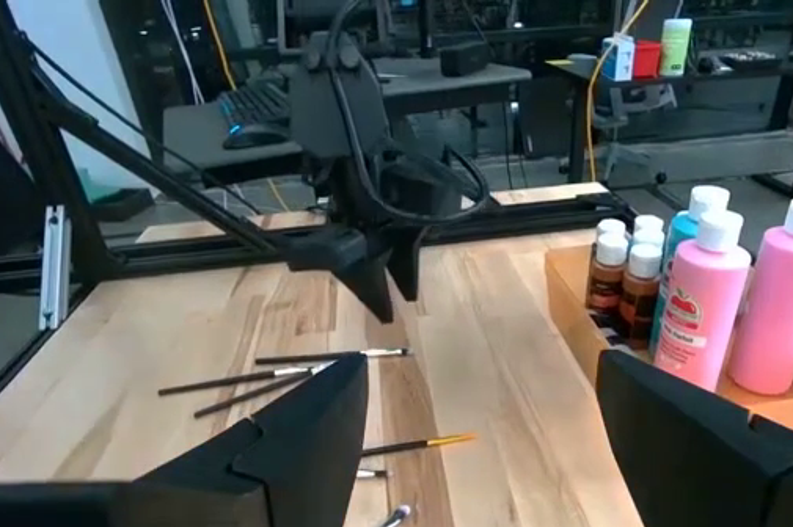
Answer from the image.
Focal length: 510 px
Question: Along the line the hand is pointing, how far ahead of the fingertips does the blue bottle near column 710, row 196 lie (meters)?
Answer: 0.293m

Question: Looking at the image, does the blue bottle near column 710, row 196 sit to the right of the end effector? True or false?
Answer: True

